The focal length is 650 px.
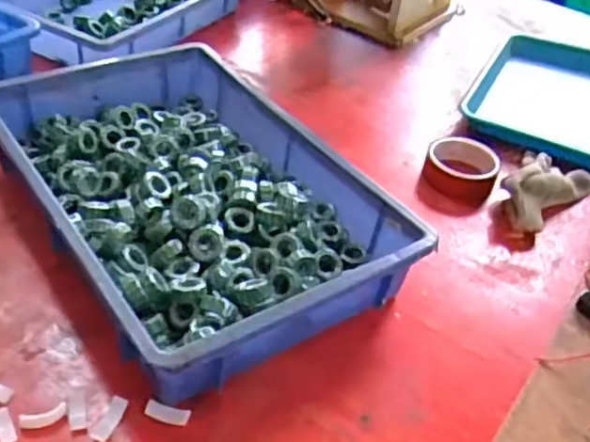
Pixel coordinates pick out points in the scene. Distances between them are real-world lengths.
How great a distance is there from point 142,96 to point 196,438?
1.547 ft

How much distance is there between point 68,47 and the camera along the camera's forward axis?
857mm

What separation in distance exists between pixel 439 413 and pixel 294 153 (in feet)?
1.063

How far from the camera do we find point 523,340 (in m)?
0.607

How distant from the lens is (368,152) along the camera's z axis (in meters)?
0.842

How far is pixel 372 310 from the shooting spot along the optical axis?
2.054ft

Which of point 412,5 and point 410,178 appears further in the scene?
point 412,5

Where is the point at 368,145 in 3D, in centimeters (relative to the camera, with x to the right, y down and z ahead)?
(9.6, -9.9, 85.5)

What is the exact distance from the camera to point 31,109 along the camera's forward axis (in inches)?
28.97

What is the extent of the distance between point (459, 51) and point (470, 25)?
0.495ft

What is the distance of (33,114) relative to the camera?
0.739 metres

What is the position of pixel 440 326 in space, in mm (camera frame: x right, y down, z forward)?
(137, 99, 616)

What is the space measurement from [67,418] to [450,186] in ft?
1.716

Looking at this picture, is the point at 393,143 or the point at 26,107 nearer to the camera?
the point at 26,107

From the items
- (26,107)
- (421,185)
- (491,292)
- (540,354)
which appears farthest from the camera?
(421,185)

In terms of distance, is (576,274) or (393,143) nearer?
(576,274)

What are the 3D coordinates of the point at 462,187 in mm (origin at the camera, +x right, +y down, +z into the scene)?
(207, -41, 811)

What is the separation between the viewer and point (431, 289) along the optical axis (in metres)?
0.655

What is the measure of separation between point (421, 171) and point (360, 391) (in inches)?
13.48

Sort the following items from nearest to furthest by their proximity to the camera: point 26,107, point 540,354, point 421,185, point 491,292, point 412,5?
point 540,354 < point 491,292 < point 26,107 < point 421,185 < point 412,5

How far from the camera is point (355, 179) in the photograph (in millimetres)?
664

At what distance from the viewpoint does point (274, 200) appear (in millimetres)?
644

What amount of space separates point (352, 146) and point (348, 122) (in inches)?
2.49
